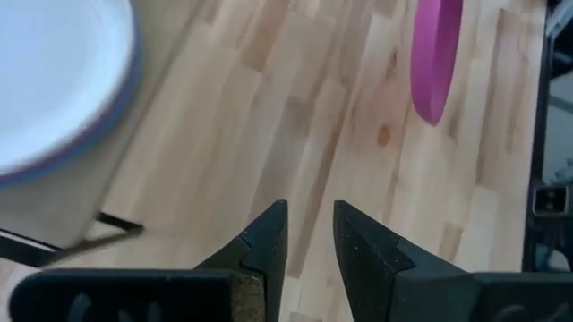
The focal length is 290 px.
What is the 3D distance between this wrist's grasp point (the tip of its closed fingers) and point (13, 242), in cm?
18.4

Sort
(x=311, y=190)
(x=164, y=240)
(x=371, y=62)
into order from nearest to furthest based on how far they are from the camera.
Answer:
(x=164, y=240), (x=311, y=190), (x=371, y=62)

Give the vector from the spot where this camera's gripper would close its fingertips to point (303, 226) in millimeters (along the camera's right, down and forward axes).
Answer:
(10, 64, 270)

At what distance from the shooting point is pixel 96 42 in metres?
0.20

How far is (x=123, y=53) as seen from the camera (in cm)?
19.0

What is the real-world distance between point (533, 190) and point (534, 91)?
0.18 m

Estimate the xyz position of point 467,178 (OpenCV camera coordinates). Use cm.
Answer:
(27.3, 2.2, 43.7)

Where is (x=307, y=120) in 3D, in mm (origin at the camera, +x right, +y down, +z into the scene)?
(27, -61, 410)

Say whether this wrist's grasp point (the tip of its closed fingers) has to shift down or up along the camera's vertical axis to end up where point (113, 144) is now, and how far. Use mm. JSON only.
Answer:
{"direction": "up", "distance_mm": 34}

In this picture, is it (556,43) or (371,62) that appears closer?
(371,62)

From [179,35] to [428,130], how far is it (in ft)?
1.21

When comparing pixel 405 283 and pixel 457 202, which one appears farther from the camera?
pixel 457 202

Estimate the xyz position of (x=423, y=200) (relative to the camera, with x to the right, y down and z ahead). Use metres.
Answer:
(0.195, 0.054, 0.417)

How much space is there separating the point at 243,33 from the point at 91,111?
291 mm

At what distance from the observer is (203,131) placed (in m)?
0.38

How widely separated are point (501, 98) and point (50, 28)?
0.60 m

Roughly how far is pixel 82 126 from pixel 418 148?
411 millimetres

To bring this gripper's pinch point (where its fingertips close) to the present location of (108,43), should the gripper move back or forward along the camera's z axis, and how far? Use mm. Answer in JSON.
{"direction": "forward", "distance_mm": 86}

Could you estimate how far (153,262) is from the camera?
0.34m

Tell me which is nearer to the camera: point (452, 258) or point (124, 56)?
point (124, 56)

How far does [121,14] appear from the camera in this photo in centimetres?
20.0

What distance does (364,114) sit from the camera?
1.404 feet

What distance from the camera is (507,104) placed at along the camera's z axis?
0.48m

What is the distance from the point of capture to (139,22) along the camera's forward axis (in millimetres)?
239

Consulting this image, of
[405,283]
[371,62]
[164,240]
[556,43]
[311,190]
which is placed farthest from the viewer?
[556,43]

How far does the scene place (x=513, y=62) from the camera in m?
0.50

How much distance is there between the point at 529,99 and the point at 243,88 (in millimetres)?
481
